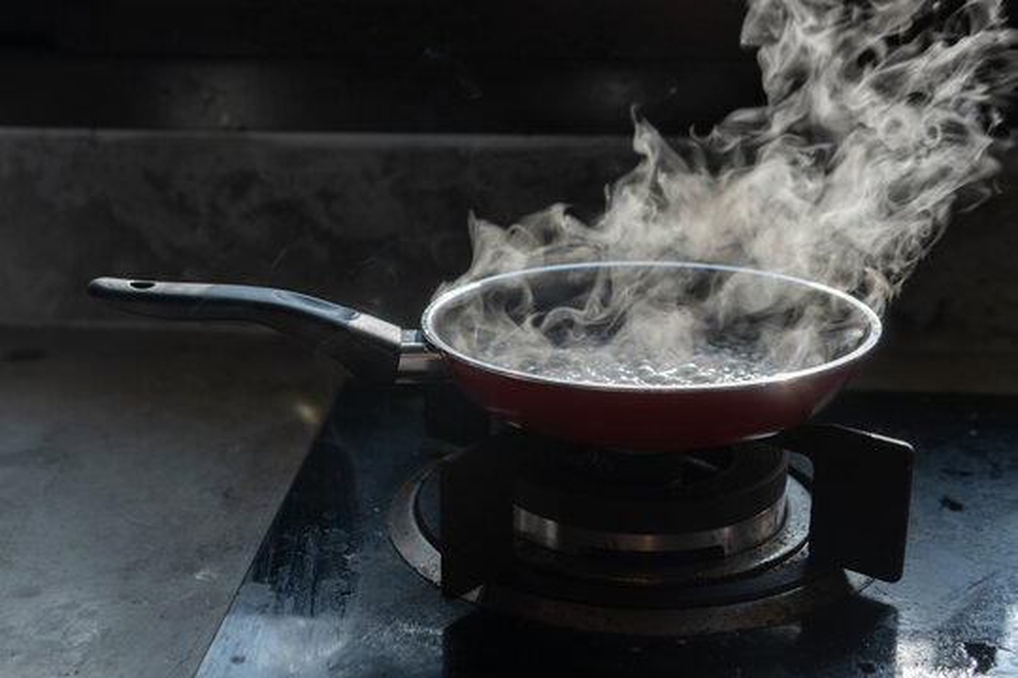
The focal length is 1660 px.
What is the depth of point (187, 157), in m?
1.208
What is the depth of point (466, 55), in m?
1.187
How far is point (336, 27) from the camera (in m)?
1.184
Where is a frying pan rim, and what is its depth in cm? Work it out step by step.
Position in the image: (647, 388)
Edge pixels: (421, 324), (881, 332)
Size in pixels = √((881 - 421)² + (332 - 324)²) = 460 px
True size ≈ 23.0 cm
Distance = focal length · true size / size in pixels = 1660 · 23.0 / 460 = 83.0 cm
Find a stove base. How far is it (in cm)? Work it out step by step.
Position in the image: (656, 605)
Edge pixels: (404, 560), (864, 586)
Size in pixels = √((864 - 404)² + (586 - 560)²) = 461 px
True size ≈ 23.1 cm
Distance = focal length · true size / size in pixels = 1660 · 23.1 / 461 = 83.2 cm
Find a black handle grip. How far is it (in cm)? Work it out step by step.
Position in the image: (270, 311)
Edge pixels: (93, 281), (398, 345)
Size in pixels = √((398 - 93)² + (345 - 281)²) = 312 px
True size ≈ 16.3 cm
Distance = focal length · true size / size in pixels = 1660 · 16.3 / 312 = 86.7 cm
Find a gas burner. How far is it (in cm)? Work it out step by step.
Position in the image: (656, 528)
Edge pixels: (393, 535), (905, 520)
Size in pixels = √((905 - 393)² + (535 - 520)²) = 512 px
True size ≈ 26.2 cm
Distance = focal length · true size / size in pixels = 1660 · 26.2 / 512 = 84.9 cm
